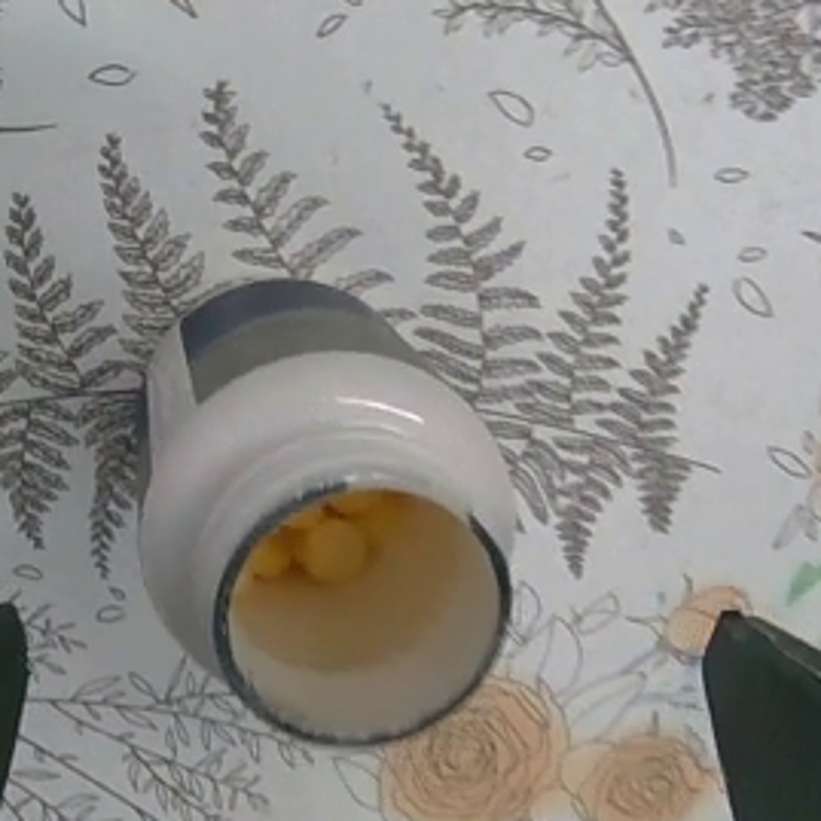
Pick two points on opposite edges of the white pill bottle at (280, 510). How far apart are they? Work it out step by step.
Real size ≈ 4.6 cm
Edge pixels: (142, 506), (514, 519)
Apparent size = √((514 − 142)² + (519 − 506)²) = 372 px
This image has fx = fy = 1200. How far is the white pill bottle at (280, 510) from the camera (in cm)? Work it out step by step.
Distance from the camera = focal length × real size ÷ apparent size = 1200 × 4.6 ÷ 372 = 14.8 cm
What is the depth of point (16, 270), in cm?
19.9
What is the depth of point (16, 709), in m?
0.151
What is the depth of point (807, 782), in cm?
11.8
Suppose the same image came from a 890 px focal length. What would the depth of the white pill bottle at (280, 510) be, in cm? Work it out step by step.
Distance from the camera = focal length × real size ÷ apparent size = 890 × 4.6 ÷ 372 = 11.0 cm
